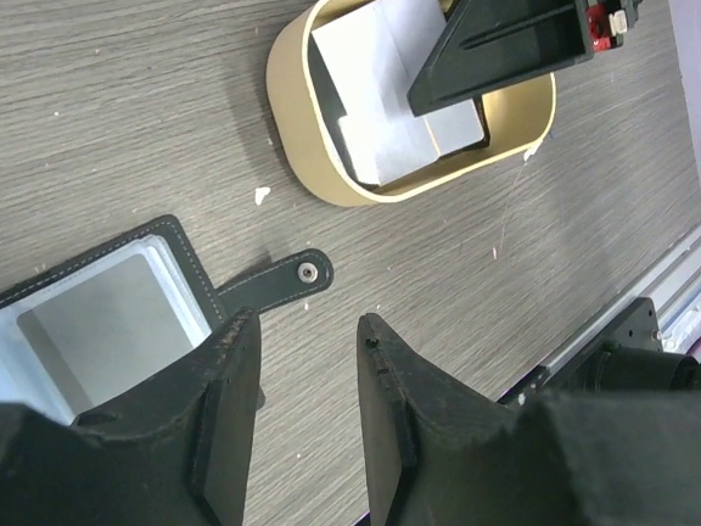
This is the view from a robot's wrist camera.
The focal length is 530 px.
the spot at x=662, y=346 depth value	51.0 centimetres.
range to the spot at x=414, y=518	6.6 centimetres.
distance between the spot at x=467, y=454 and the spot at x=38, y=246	20.4 centimetres.
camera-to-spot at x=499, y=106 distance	35.2 centimetres.
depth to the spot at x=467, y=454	4.6 centimetres.
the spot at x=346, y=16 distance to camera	26.4 centimetres.
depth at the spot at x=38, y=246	19.9 centimetres.
